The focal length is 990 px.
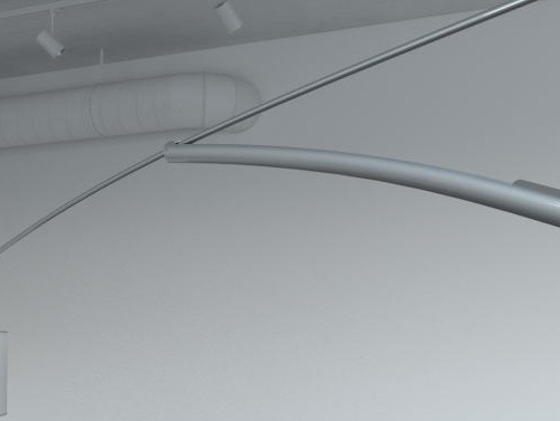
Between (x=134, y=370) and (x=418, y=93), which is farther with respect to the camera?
(x=134, y=370)

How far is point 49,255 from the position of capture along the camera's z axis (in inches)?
246

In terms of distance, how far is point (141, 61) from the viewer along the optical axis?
6.18m

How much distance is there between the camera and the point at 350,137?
18.5 feet

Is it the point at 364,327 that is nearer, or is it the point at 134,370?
the point at 364,327

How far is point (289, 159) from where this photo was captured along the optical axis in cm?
116

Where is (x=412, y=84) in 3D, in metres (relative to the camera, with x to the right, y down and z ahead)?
(0.71, -0.68, 5.56)

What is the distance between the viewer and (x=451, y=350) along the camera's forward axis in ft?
17.4

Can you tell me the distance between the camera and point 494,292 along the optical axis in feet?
17.3

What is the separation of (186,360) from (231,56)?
5.98 ft

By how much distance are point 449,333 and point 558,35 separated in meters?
1.62

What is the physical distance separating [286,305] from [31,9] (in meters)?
2.13

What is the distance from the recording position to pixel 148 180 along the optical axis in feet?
19.9

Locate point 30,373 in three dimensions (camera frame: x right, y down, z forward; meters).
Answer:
(-1.60, 1.04, 6.19)

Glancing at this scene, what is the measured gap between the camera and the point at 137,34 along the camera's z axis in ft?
18.7

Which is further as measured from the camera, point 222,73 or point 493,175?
point 222,73

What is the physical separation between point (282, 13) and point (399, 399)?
7.10 ft

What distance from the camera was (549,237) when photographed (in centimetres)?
521

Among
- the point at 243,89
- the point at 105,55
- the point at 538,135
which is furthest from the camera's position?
the point at 105,55

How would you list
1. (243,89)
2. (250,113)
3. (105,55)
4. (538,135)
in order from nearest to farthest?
(250,113), (538,135), (243,89), (105,55)

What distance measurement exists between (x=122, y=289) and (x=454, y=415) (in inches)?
83.6

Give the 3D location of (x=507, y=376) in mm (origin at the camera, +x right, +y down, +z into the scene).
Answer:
(1159, 857, 5182)

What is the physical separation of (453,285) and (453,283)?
0.5 inches
